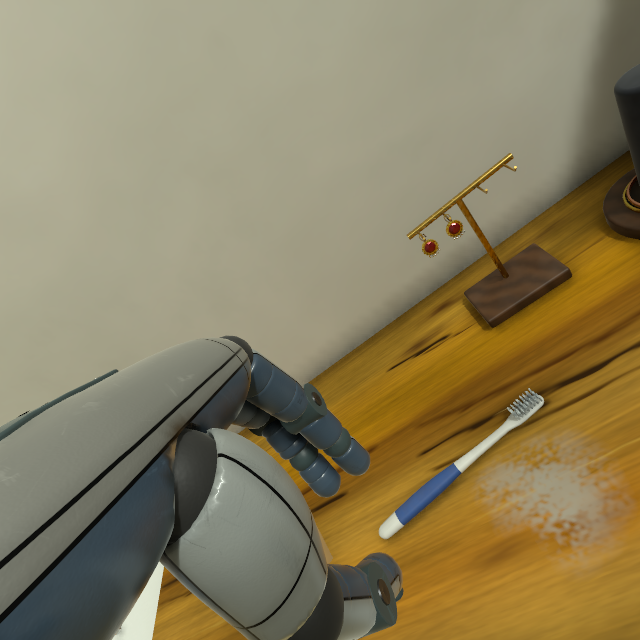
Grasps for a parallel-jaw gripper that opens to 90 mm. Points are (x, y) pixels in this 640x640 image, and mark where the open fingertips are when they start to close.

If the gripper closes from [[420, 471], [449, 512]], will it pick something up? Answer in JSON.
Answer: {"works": true}

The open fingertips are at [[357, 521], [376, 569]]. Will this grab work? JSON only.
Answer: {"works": false, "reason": "misses"}

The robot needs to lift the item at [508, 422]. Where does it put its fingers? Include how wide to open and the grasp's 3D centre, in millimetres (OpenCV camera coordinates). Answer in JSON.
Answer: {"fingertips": [[448, 454], [471, 484]], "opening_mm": 34, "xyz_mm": [124, 132, 338]}

